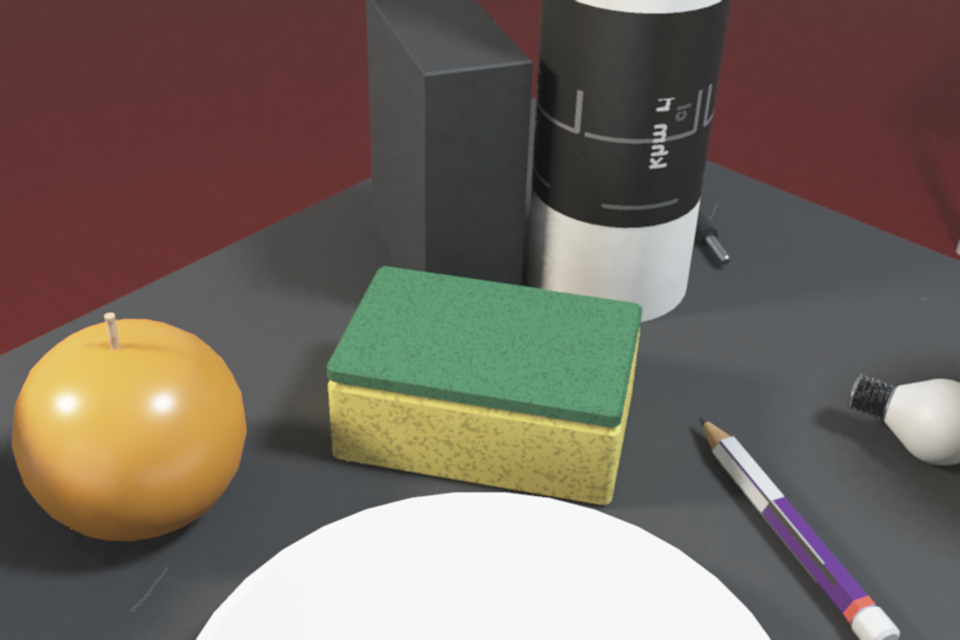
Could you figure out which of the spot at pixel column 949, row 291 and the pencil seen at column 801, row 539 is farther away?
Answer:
The more distant is the spot at pixel column 949, row 291.
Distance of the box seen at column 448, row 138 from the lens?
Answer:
37.6 cm or so.
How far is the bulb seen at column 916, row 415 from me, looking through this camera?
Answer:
That's 35.2 cm.
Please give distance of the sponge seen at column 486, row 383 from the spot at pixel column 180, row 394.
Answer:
Roughly 8.4 cm.
